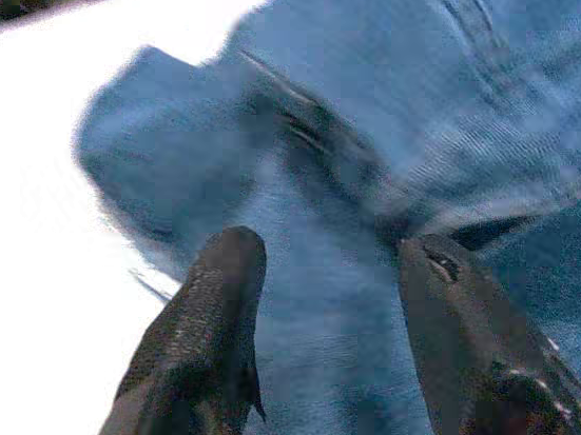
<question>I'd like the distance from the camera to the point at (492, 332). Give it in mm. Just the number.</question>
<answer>63</answer>
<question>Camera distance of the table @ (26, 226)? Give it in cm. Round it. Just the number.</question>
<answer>31</answer>
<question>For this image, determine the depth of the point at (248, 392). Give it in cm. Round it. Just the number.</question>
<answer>7</answer>
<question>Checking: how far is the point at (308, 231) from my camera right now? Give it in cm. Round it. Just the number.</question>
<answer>18</answer>
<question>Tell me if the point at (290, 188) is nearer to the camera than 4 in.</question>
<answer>No</answer>
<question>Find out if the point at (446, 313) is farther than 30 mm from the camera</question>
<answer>Yes</answer>
